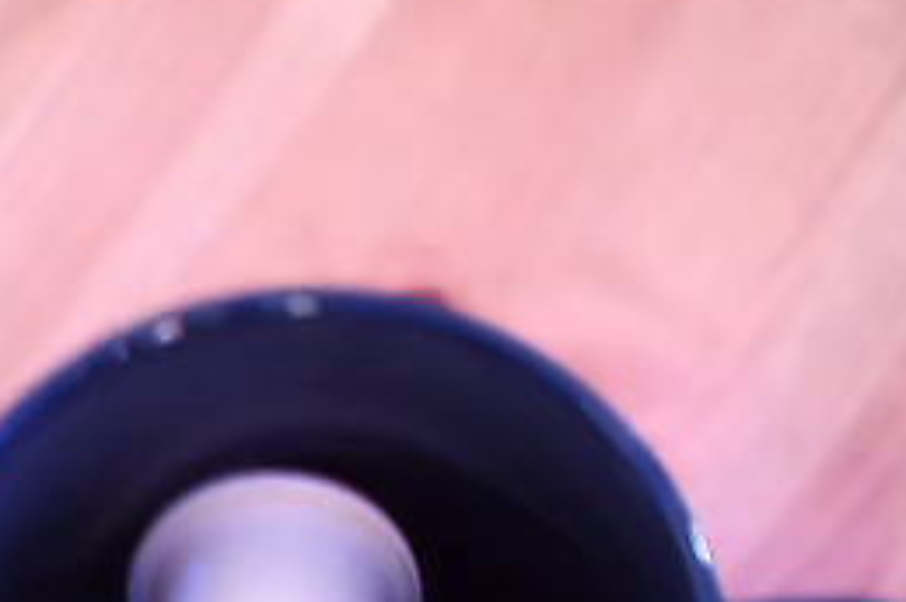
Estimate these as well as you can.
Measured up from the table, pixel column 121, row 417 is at 8.5 centimetres.
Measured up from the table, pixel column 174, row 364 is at 9.0 centimetres.
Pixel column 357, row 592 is 6.4 centimetres above the table.
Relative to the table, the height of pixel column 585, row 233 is 0.0 centimetres.
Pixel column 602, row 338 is 0.0 centimetres above the table.
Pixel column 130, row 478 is 7.2 centimetres above the table.
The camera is 24.2 centimetres above the table.
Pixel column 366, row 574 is 6.2 centimetres above the table.
